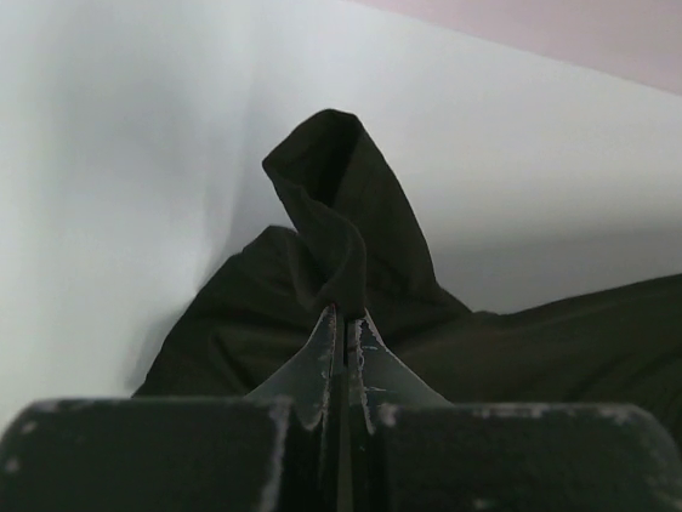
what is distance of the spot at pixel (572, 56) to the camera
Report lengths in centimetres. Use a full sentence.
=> The spot at pixel (572, 56) appears at a camera distance of 45.3cm.
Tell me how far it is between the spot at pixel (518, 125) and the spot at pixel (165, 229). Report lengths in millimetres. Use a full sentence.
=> The 3D distance between the spot at pixel (518, 125) and the spot at pixel (165, 229) comes to 335mm.
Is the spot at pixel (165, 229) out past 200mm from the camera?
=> Yep
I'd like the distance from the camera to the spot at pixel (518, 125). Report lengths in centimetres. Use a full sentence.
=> The depth of the spot at pixel (518, 125) is 45.4cm.
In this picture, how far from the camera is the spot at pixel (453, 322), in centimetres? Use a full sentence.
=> The depth of the spot at pixel (453, 322) is 38.0cm.
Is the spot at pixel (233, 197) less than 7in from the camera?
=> Nope
